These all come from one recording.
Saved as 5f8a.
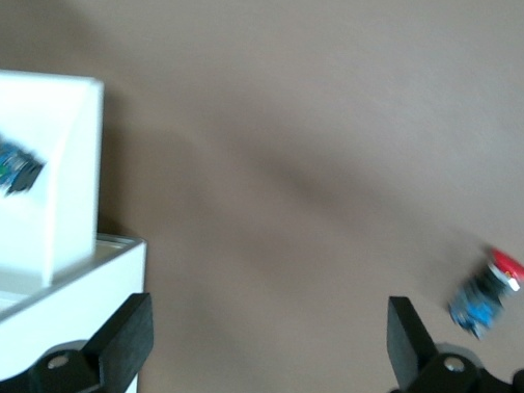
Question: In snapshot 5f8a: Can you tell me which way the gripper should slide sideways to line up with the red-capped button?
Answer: Right.

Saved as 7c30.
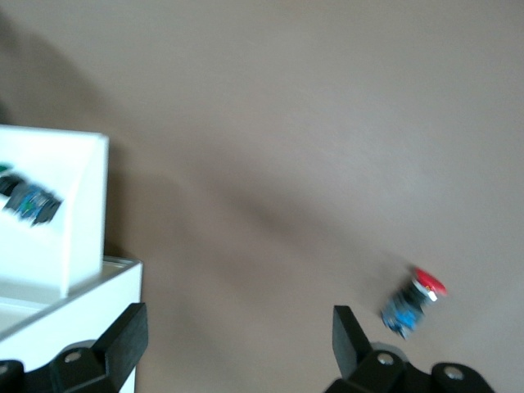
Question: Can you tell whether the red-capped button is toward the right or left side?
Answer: Right.

